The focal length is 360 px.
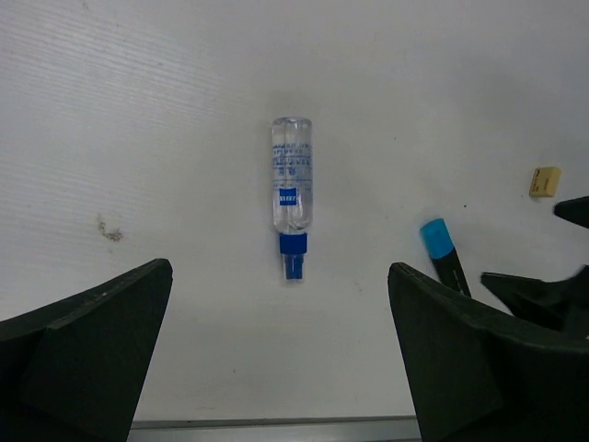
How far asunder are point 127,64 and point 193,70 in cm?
4.6

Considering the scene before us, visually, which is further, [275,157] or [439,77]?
[439,77]

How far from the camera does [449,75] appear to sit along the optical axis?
356mm

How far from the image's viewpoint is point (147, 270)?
0.423 ft

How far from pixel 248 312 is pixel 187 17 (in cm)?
23.2

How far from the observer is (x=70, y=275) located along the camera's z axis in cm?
24.8

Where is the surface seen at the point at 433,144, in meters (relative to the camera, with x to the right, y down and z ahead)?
(0.141, -0.081, 0.354)

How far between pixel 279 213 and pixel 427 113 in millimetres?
187

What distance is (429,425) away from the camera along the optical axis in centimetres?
10.5

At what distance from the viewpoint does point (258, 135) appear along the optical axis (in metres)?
0.290

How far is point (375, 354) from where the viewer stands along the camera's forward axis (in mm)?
343

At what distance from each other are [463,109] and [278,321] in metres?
0.281

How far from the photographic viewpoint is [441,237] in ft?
1.135

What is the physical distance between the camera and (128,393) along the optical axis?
113 millimetres

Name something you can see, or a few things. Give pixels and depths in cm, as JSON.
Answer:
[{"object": "tube", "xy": [292, 189], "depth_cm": 27.3}, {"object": "highlighter", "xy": [442, 250], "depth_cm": 34.7}]

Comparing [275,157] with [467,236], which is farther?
[467,236]

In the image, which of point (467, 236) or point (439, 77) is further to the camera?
point (467, 236)

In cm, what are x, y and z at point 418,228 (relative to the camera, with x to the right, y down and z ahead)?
(12.5, 0.2, 35.2)
